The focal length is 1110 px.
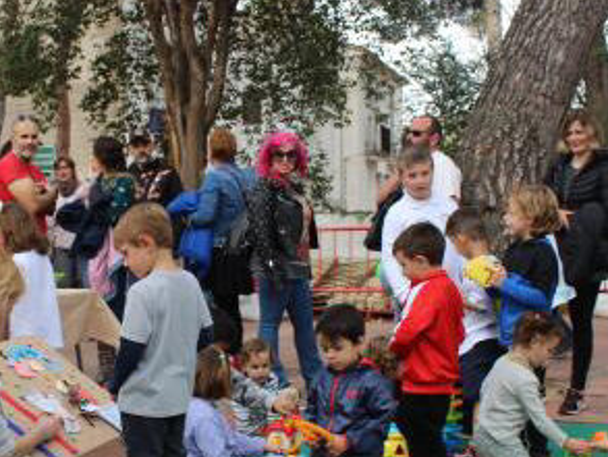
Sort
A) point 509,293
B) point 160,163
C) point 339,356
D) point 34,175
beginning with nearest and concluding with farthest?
point 339,356 → point 509,293 → point 34,175 → point 160,163

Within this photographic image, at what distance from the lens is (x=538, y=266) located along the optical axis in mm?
6167

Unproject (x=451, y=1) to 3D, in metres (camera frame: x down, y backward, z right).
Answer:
(-4.20, -21.17, 2.70)

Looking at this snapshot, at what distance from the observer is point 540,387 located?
5901 millimetres

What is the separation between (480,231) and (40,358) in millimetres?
2451

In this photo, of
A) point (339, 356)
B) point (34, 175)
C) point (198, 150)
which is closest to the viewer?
point (339, 356)

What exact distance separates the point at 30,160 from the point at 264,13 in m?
9.63

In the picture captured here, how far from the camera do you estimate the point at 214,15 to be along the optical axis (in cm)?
1496

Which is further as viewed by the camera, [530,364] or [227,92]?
[227,92]

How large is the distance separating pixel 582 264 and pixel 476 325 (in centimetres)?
164

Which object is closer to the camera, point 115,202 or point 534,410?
point 534,410

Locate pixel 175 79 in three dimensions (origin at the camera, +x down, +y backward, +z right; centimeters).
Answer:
(-202, -1511, -175)

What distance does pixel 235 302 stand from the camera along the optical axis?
782cm

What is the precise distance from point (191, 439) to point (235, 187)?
259 centimetres

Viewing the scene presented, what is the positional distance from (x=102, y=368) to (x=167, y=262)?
392cm

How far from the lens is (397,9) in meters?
16.0

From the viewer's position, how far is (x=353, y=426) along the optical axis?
4986 millimetres

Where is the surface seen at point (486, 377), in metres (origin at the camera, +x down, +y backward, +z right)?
(0.78, -5.92, 0.95)

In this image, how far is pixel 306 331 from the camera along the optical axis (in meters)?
7.59

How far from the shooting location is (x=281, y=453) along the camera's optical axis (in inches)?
214

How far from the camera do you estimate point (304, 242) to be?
7.69m

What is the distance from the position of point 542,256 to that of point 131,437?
8.88 ft

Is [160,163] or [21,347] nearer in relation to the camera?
[21,347]
